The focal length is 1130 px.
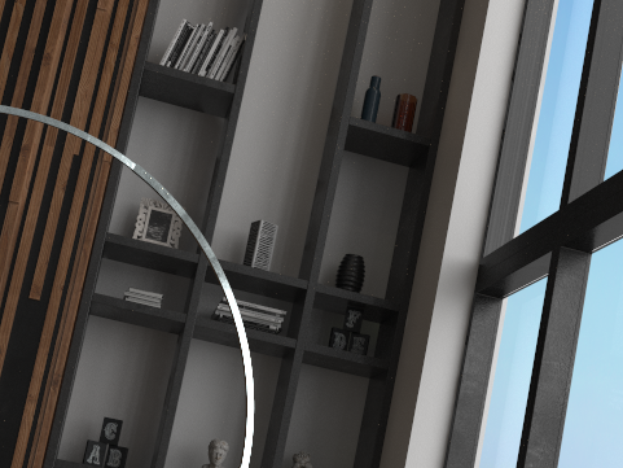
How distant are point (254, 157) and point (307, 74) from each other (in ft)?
1.69

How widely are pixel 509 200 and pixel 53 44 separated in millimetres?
2076

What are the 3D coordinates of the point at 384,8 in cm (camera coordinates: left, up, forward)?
(-37, 113, 599)

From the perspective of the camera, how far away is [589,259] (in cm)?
404

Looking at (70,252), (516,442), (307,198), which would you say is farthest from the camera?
(307,198)

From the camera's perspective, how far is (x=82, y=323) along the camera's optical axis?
4946 mm

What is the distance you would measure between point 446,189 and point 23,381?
6.65 feet

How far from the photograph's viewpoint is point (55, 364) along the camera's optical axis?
473cm

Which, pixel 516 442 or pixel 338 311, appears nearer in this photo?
pixel 516 442

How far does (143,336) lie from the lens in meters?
5.33

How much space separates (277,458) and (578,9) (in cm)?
229

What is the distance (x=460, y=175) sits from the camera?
5.03 m

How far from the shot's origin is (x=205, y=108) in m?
5.59

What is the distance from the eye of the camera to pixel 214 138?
564 cm

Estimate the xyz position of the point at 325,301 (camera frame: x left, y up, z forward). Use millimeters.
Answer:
(-67, -320, 5353)

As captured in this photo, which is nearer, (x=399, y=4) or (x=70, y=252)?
(x=70, y=252)

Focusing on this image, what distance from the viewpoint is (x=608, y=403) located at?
358 cm

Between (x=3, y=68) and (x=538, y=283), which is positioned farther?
(x=3, y=68)

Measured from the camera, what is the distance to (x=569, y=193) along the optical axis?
4119mm

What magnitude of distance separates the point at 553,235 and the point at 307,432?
178cm

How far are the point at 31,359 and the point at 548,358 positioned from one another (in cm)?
215

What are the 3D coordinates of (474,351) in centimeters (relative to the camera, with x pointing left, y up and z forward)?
(-69, -50, 481)

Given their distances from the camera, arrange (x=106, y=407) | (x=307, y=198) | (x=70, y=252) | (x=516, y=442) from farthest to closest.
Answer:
(x=307, y=198), (x=106, y=407), (x=70, y=252), (x=516, y=442)
